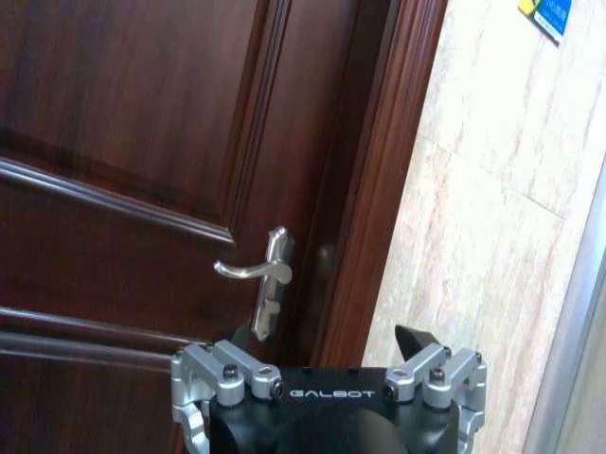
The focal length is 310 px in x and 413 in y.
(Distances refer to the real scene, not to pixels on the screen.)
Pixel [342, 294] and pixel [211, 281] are 0.195 m apart.
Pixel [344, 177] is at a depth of 0.453 m.
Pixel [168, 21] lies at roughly 0.405 m from the camera.
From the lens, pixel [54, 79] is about 0.370 m away.
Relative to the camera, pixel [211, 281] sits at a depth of 0.461 m.
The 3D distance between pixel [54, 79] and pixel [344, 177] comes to 0.375 m.
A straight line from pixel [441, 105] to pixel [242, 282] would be 0.364 m long.
